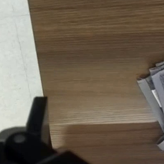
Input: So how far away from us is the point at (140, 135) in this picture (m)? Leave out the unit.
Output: 0.590
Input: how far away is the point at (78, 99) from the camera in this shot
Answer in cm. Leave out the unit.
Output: 55.7
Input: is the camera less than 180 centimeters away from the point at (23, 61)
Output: Yes
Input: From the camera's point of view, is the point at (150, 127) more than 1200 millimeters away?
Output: No
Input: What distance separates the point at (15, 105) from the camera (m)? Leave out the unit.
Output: 1.475
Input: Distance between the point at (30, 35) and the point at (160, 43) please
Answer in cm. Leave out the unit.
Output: 88.1
